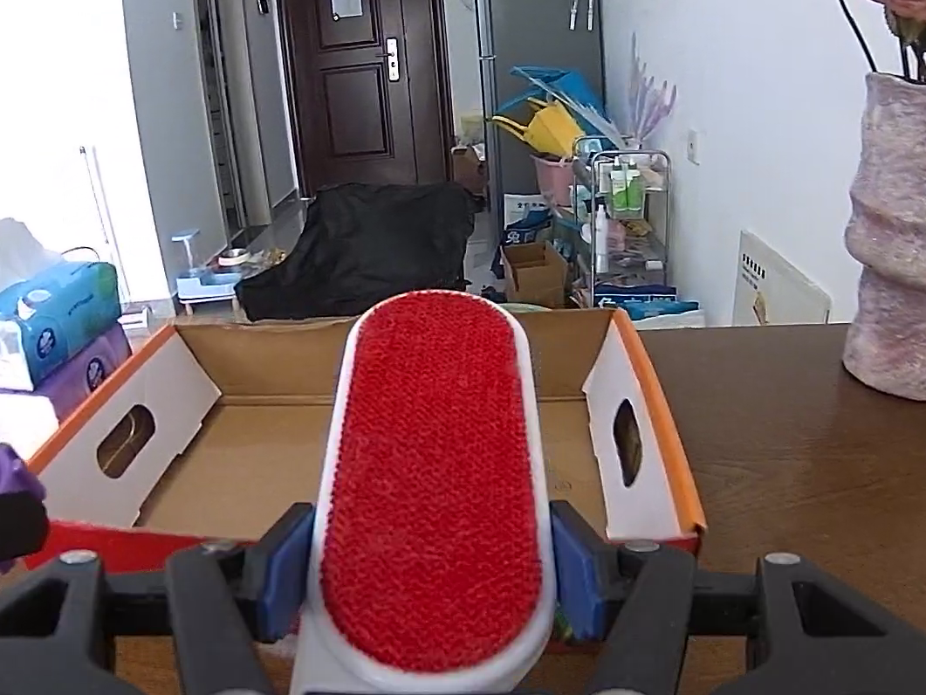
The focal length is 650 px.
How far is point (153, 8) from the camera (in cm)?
238.2
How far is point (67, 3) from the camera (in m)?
2.070
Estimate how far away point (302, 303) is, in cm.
157.6
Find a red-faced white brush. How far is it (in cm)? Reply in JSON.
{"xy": [432, 474], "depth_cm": 13.4}
